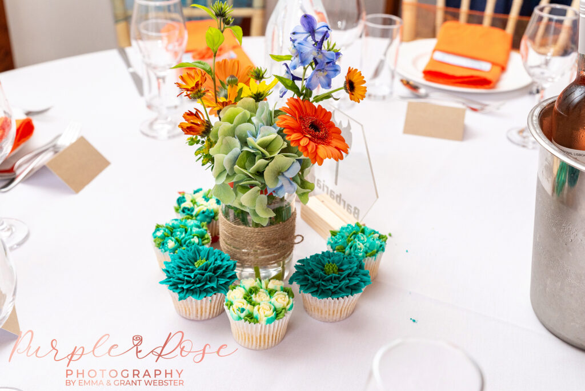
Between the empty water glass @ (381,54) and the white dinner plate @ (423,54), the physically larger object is the white dinner plate.
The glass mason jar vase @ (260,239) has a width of 0.3 ft.
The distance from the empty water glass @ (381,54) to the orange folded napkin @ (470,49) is 0.6 ft.
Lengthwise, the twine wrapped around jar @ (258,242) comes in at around 0.3 ft.
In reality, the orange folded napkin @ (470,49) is 0.5 ft wide.
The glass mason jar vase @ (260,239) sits 3.1 ft from the camera.
